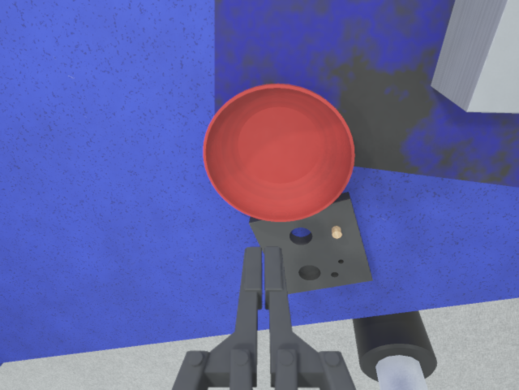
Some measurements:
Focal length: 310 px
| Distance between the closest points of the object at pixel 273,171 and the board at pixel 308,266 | 1.1 centimetres |
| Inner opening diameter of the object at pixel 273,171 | 10.9 centimetres |
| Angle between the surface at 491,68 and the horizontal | 0° |
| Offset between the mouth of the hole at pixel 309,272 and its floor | 0.7 centimetres |
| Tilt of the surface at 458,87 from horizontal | 90° |
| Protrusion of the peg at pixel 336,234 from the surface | 0.7 centimetres |
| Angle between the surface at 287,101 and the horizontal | 33° |
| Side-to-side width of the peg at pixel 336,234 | 0.8 centimetres |
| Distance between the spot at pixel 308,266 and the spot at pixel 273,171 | 11.8 centimetres |
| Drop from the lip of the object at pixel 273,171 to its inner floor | 2.5 centimetres |
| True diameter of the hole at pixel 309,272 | 2.2 centimetres |
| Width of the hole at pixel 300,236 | 2.2 centimetres |
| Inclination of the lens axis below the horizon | 56° |
